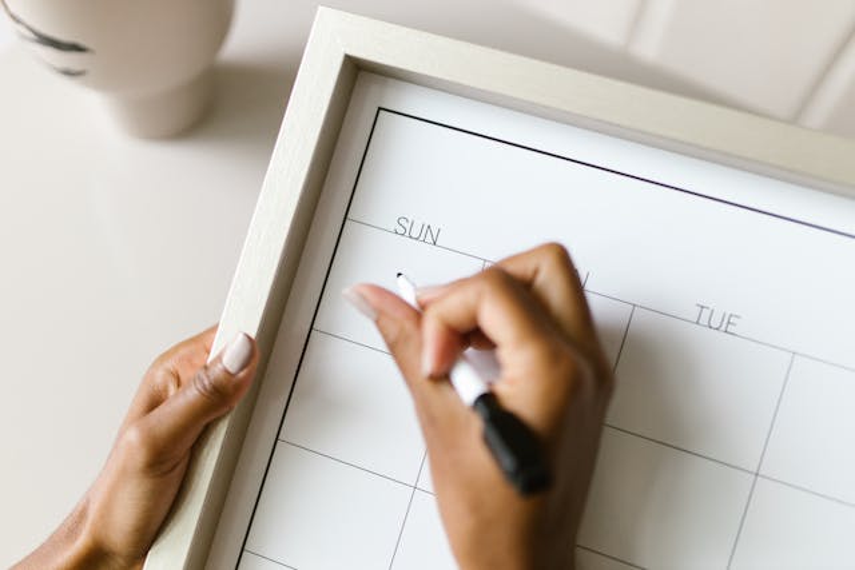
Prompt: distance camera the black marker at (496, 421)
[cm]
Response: 52.1 cm

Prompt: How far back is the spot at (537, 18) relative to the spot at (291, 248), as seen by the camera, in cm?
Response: 15.3 cm

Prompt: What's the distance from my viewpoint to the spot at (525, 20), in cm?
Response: 75.2 cm

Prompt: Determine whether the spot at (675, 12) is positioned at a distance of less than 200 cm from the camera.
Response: yes

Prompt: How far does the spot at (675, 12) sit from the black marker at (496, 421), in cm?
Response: 31.8 cm

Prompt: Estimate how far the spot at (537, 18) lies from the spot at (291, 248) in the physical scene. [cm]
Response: 24.2 cm

